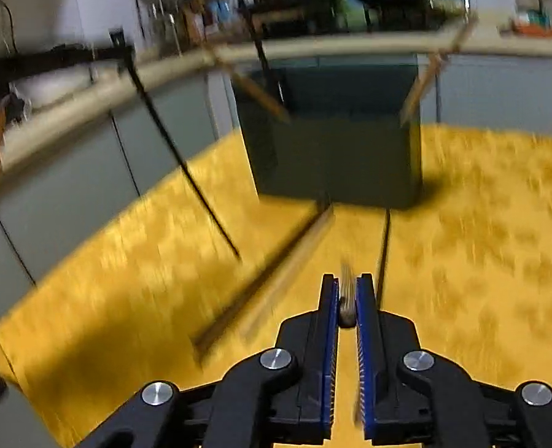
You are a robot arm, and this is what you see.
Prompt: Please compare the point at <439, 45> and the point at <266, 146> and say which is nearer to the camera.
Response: point at <266, 146>

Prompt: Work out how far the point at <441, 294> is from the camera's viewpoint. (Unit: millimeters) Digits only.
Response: 303

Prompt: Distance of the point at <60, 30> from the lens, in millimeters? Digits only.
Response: 1187

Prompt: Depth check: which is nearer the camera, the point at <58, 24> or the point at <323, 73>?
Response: point at <323, 73>

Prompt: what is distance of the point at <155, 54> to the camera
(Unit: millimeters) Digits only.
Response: 1392

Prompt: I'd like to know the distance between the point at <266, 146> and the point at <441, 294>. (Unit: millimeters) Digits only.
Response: 267

